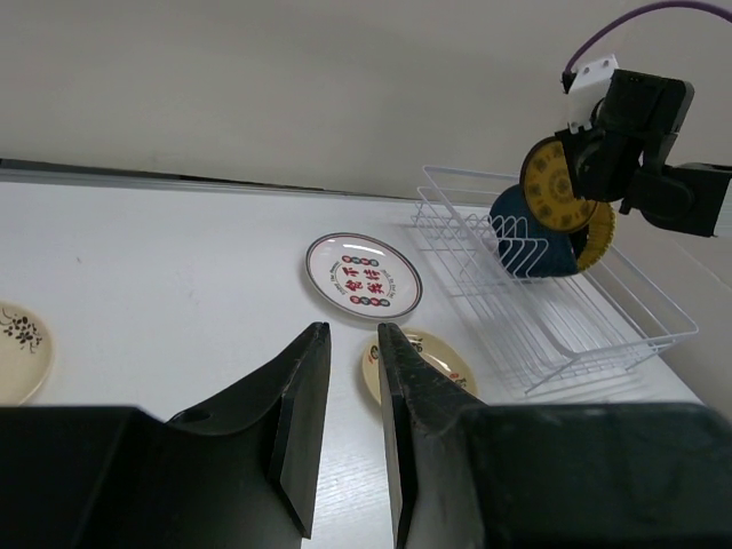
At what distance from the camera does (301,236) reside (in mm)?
685

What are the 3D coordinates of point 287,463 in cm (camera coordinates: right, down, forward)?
(-1.5, 3.3, 8.1)

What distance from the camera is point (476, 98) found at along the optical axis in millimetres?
826

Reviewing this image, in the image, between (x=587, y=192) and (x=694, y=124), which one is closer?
(x=587, y=192)

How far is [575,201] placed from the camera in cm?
67.5

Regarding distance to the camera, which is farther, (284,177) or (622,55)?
(622,55)

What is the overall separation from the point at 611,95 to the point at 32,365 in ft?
1.959

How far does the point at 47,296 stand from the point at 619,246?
0.936m

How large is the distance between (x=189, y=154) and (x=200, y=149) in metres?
0.020

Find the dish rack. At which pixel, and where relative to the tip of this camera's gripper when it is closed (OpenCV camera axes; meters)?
(595,328), offset (0.398, 0.066, 0.623)

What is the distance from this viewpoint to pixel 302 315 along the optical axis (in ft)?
1.860

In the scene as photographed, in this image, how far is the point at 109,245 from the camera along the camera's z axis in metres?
0.545

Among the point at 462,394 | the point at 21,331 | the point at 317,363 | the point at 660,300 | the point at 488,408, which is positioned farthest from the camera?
the point at 660,300

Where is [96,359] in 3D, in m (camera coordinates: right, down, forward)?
(-0.267, 0.077, 0.433)

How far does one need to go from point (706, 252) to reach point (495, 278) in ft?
1.153

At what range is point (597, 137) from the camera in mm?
482

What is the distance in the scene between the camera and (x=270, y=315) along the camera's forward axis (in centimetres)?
54.9

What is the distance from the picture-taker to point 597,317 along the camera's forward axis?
0.800 meters
